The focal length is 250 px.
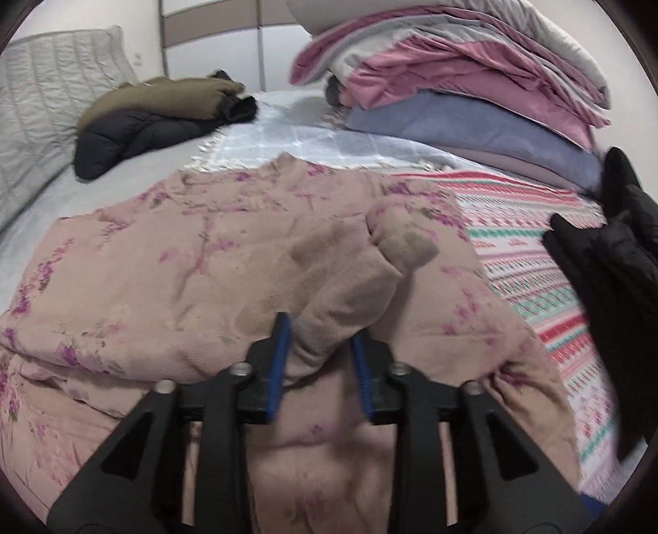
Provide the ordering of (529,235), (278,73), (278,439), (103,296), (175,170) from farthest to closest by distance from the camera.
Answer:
(278,73) > (175,170) > (529,235) > (103,296) > (278,439)

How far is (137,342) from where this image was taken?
0.120 m

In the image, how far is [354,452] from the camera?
10.4 cm

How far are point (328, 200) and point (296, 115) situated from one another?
44.3cm

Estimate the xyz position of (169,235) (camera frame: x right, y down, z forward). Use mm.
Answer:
(-138, -23, 205)

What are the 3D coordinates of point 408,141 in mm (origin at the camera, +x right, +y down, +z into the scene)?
(183, -241, 447)

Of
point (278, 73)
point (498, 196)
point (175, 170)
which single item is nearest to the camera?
point (498, 196)

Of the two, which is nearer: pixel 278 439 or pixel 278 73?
pixel 278 439

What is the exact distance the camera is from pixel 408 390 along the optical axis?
66 mm

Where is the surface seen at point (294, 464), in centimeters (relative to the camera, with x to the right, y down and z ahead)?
(-1.2, 10.7, 10.0)

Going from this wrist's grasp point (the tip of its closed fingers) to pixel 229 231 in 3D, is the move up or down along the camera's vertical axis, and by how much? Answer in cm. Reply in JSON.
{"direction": "up", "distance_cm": 6.1}

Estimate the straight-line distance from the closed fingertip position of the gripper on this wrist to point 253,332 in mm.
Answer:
36

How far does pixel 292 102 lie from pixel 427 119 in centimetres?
46.1

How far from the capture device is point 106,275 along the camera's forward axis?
165 mm

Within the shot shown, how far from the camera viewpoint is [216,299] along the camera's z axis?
0.519 ft

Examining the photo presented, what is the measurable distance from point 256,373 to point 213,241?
6.10 inches

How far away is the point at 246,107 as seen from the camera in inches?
23.09

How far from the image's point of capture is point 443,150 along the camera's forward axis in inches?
17.41

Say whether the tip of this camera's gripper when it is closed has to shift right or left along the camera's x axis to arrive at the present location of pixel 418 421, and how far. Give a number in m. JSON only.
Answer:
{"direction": "right", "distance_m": 0.027}

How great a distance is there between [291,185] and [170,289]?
18.6cm

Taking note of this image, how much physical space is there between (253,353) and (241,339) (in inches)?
1.86

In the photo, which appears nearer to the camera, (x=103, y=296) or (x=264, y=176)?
(x=103, y=296)

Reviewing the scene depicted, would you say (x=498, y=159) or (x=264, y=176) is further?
(x=498, y=159)

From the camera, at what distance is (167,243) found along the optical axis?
19.7cm

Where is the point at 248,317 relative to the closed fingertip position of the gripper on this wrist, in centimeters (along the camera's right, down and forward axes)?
(-4.1, -0.2, 1.2)

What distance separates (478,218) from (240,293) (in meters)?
0.305

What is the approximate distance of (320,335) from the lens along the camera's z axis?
10.9 cm
